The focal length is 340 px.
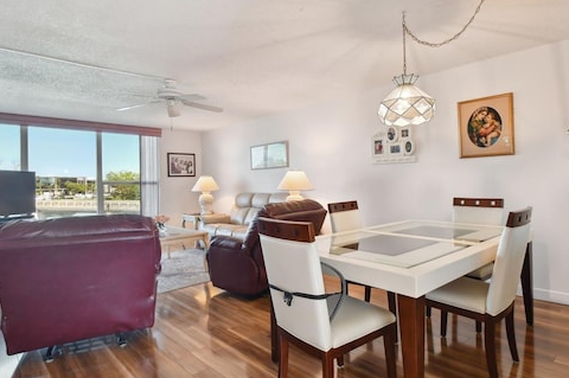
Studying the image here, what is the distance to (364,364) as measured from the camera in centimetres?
222

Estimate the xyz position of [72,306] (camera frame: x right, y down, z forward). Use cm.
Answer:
(-140, 78, 239)

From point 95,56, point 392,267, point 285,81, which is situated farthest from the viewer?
point 285,81

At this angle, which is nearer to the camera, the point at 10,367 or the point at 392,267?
the point at 392,267

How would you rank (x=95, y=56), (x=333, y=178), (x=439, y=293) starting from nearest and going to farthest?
1. (x=439, y=293)
2. (x=95, y=56)
3. (x=333, y=178)

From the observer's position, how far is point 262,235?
182cm

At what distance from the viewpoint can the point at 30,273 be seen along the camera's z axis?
7.36ft

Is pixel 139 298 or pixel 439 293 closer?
pixel 439 293

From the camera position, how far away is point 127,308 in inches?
101

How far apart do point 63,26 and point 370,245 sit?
8.88ft

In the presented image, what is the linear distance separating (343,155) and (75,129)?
15.5 feet

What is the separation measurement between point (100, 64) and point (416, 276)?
343 centimetres

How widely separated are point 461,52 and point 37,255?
3756 mm

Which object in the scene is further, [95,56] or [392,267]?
[95,56]

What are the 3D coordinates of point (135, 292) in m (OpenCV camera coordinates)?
(-1.06, 0.74, 2.57)

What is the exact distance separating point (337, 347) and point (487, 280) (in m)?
1.63

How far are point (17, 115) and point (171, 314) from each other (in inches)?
179

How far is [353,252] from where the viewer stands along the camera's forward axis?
6.49ft

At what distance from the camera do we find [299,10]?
2358 mm

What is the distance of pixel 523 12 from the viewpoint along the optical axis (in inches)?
92.4

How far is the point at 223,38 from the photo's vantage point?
2.83 m

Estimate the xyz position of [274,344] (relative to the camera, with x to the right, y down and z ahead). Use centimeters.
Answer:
(-6, 102, 229)

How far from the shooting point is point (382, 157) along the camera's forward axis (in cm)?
429
